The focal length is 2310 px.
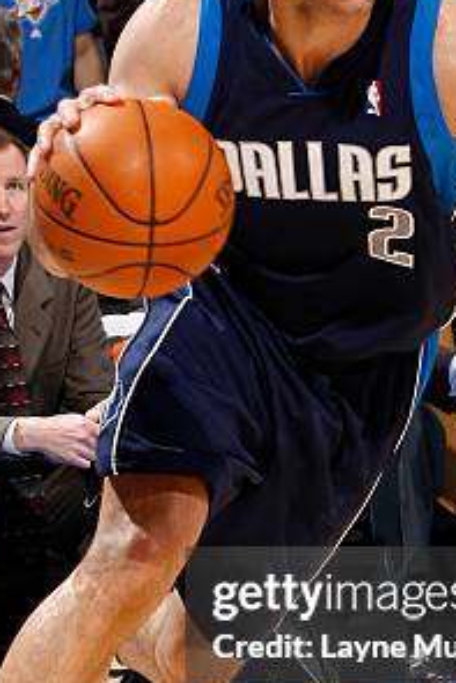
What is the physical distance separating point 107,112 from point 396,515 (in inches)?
157

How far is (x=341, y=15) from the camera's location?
4260mm

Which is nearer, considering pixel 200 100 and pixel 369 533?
pixel 200 100

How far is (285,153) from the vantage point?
14.1 ft

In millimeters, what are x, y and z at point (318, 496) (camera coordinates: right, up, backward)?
(176, -302, -4496)

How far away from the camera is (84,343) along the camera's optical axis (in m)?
7.18

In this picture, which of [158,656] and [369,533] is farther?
[369,533]

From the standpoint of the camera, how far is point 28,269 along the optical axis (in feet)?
23.6

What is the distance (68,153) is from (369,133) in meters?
0.64

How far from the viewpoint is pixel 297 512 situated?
4489 mm

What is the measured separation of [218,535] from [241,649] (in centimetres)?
339

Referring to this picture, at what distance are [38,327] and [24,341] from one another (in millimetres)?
60

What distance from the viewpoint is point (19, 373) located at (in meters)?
7.09

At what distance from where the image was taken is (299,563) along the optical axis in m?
4.97

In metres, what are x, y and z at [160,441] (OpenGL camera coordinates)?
(-0.12, -0.18, -4.14)

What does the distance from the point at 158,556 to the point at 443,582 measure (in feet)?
13.3

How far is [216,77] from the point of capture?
14.1 ft

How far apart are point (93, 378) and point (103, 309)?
1.25m

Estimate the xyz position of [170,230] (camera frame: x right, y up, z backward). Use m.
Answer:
(-0.10, 0.19, -3.90)

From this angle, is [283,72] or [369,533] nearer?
[283,72]

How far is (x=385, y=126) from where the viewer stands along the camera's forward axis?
4278 mm
